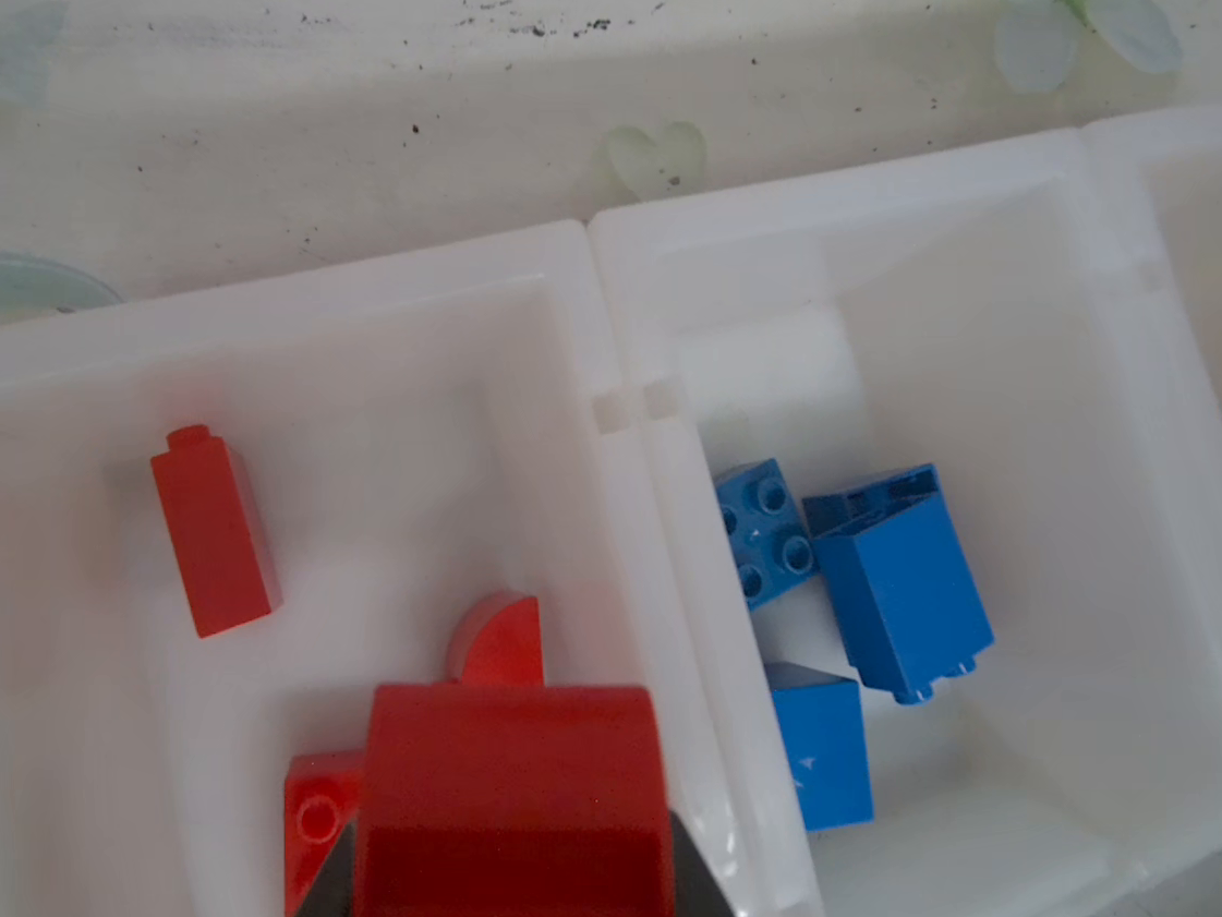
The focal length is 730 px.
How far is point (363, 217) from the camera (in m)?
0.209
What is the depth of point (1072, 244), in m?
0.161
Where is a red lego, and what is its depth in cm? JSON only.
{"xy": [511, 774], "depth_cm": 7.4}
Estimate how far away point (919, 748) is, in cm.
21.8
